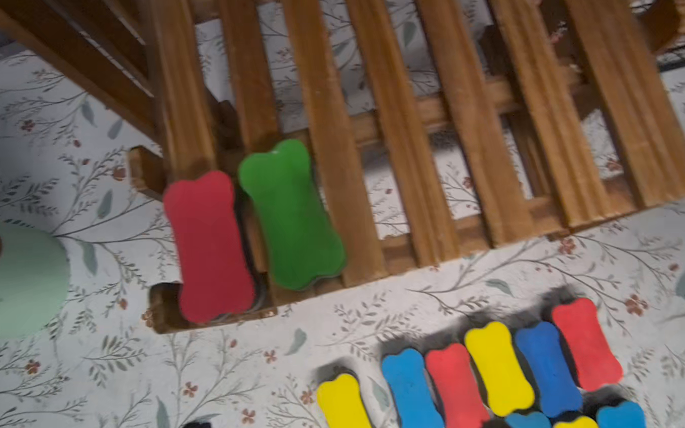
Input: Given pixel (194, 188) and pixel (399, 318), return the one closer to the camera. Answer in JSON.
Output: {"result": "pixel (194, 188)"}
Input: So which is further, pixel (393, 38) or pixel (102, 87)? Answer in JSON.
Output: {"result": "pixel (393, 38)"}
Input: Pixel (499, 50) or pixel (102, 61), which one's closer? Answer in JSON.
Output: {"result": "pixel (102, 61)"}
Input: How far from the camera would you say pixel (643, 110) is (inches)? Roughly is fine. Answer in JSON.
Output: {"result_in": 7}
